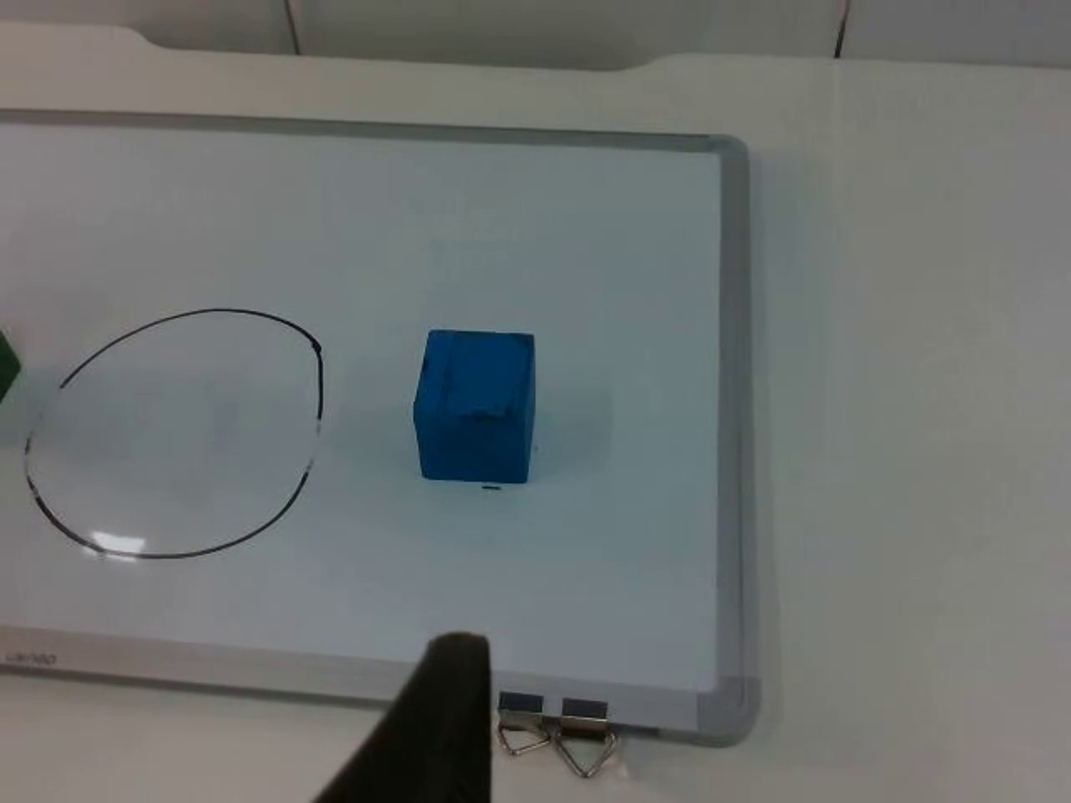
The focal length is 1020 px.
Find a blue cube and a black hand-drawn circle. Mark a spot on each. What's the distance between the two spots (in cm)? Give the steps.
Blue cube: at (476, 405), depth ≈ 44.2 cm
Black hand-drawn circle: at (173, 430), depth ≈ 50.6 cm
Offset in the image plane ≈ 15.3 cm
Depth offset = 50.6 - 44.2 = 6.4 cm
Total distance = √(offset in the image plane² + depth offset²) = √(15.3² + 6.4²) = 16.6 cm
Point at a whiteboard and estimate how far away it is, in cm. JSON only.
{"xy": [670, 335], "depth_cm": 53.8}
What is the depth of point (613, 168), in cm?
63.2
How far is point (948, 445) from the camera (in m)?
0.490
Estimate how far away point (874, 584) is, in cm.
44.2
